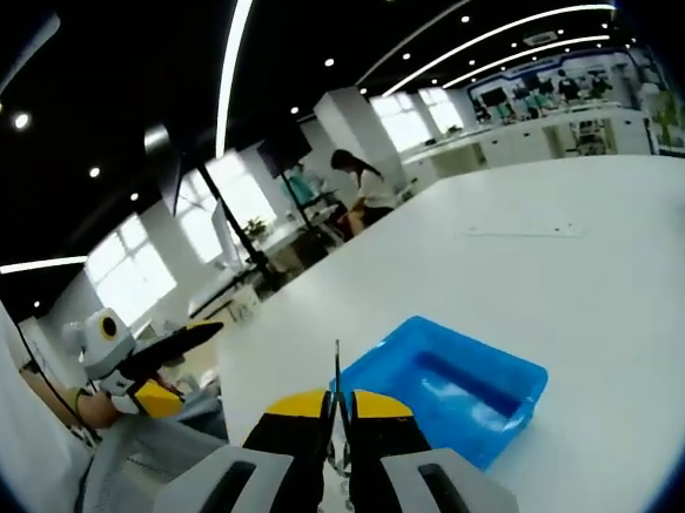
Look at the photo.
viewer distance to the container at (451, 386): 20.5 centimeters
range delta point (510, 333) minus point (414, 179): -295.4 centimeters
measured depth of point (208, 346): 267.0 centimeters
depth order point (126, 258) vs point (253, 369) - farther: Point (126, 258)
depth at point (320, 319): 47.5 centimeters
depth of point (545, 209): 38.9 centimeters
